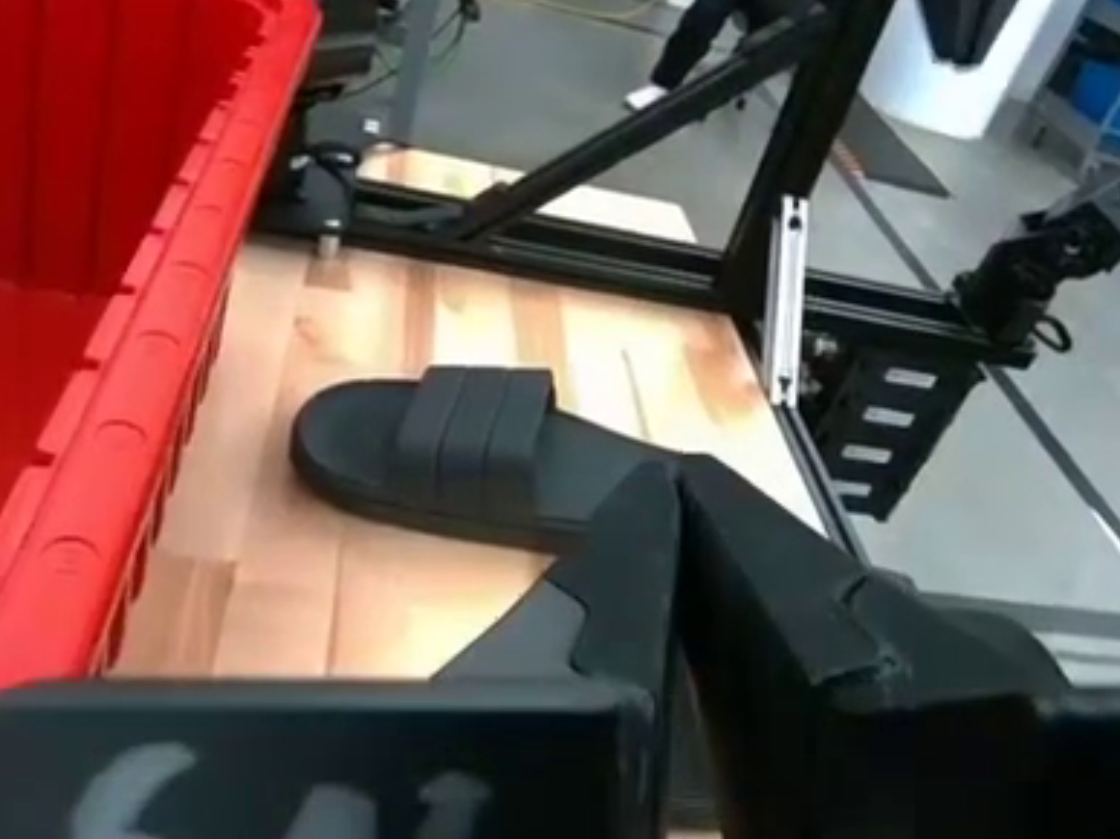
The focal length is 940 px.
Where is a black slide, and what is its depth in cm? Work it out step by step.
Pixel: (447, 455)
Endpoints: (470, 540), (494, 368)
Size in pixels = √((494 − 470)² + (540 − 368)²) = 174 px
True size ≈ 8.9 cm
Depth = focal length × true size ÷ size in pixels = 940 × 8.9 ÷ 174 = 48.1 cm
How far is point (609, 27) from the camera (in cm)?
441.6
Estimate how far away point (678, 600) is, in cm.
8.4
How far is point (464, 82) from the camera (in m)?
3.272
